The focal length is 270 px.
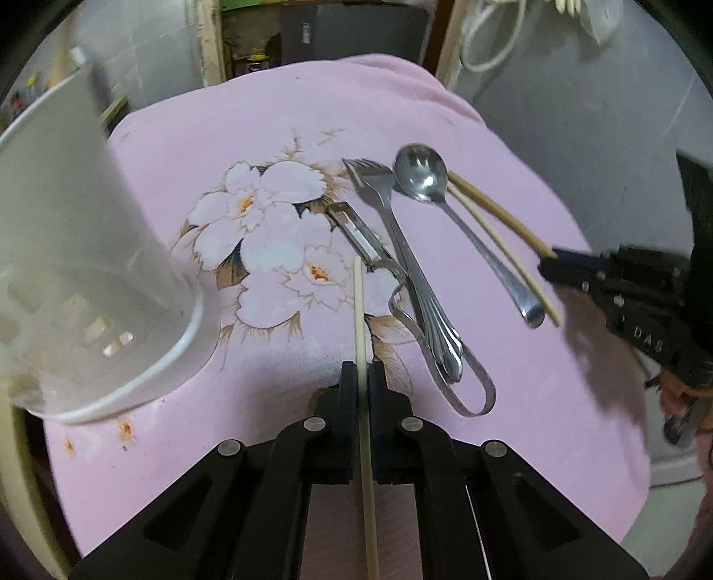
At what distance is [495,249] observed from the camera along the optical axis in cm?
16.8

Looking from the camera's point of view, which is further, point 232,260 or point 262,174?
point 262,174

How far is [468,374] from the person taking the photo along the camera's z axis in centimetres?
13.0

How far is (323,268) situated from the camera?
0.482 feet

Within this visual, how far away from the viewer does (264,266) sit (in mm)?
143

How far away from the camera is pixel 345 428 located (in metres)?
0.079

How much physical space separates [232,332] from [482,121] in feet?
1.164

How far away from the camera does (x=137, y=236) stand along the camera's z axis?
0.066m

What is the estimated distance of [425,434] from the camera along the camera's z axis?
0.070 metres

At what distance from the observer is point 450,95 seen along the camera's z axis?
0.848 ft

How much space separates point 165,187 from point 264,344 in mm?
164

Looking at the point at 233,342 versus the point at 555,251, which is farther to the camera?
the point at 555,251

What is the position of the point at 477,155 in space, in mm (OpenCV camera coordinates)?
(116, -141, 220)

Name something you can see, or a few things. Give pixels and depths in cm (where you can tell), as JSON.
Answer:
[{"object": "peeler", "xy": [363, 241], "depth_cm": 16.0}, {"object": "pale chopstick", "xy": [359, 304], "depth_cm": 14.0}, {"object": "white holder", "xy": [89, 250]}]

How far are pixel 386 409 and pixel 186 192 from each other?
0.199m

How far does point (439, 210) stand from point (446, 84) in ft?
2.823

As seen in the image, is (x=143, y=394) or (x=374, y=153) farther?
(x=374, y=153)

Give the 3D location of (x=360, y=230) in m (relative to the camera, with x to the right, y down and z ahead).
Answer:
(0.002, -0.043, 0.164)
